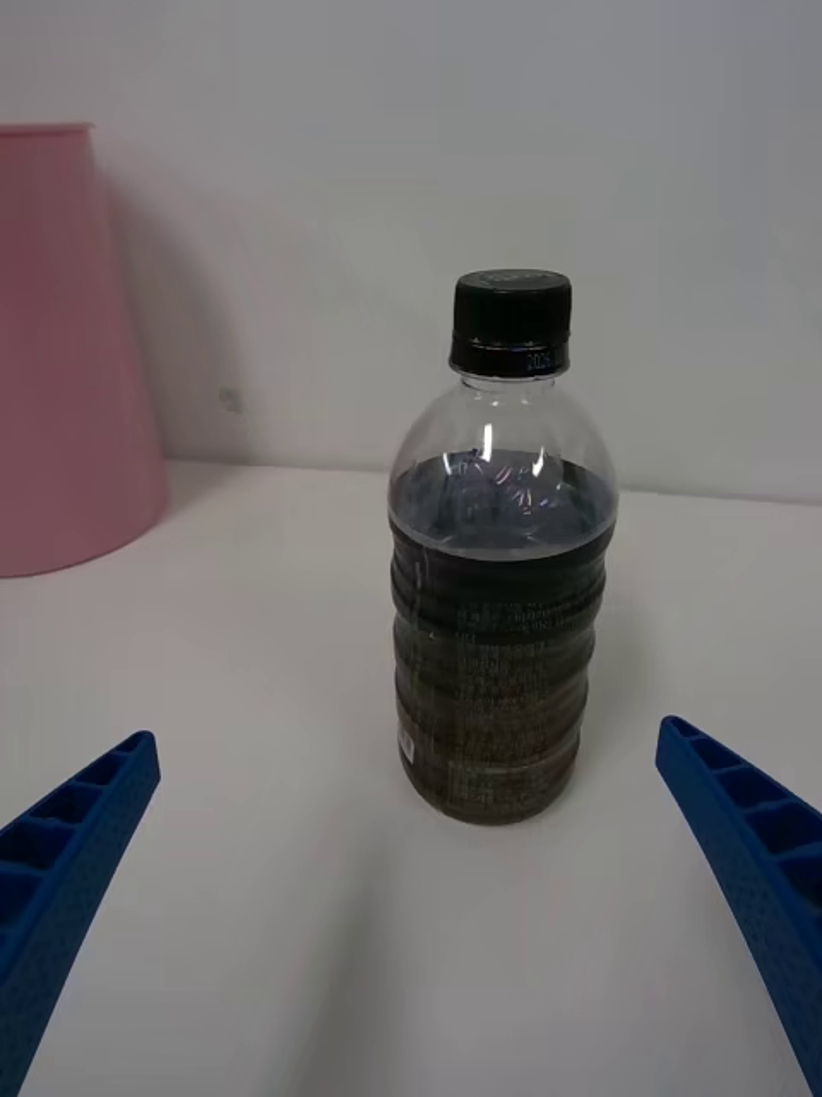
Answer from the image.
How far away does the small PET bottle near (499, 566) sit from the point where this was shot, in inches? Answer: approx. 7.2 in
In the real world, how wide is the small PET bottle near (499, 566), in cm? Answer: approx. 6.3 cm
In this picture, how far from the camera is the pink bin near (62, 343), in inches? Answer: approx. 13.9 in
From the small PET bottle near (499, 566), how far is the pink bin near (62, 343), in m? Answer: approx. 0.290 m
